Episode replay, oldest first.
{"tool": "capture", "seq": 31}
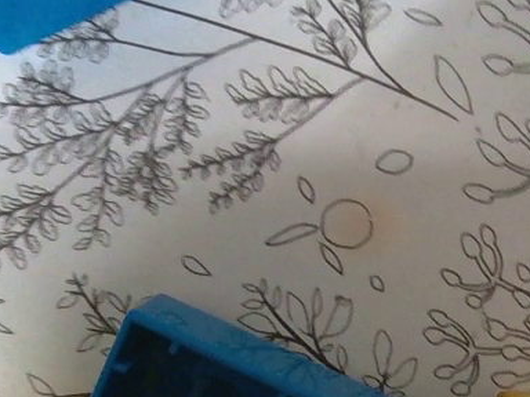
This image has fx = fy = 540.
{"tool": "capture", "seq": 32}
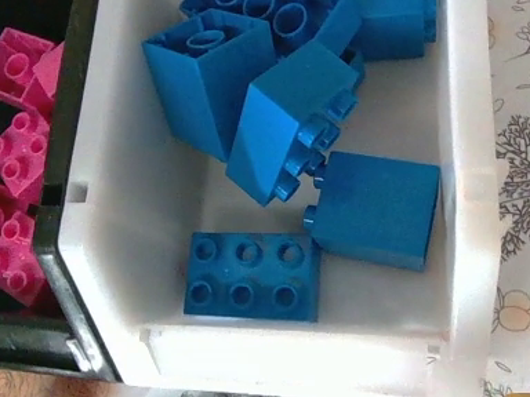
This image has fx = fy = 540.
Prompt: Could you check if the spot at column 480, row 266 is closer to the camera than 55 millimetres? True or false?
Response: false

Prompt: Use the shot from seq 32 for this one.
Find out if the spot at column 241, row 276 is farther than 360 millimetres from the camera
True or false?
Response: false

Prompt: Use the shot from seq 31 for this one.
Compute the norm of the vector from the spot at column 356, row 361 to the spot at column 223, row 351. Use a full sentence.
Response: The actual distance between the spot at column 356, row 361 and the spot at column 223, row 351 is close to 28 millimetres.

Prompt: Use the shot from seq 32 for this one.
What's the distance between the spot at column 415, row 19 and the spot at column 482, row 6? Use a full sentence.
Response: The distance separating the spot at column 415, row 19 and the spot at column 482, row 6 is roughly 59 millimetres.

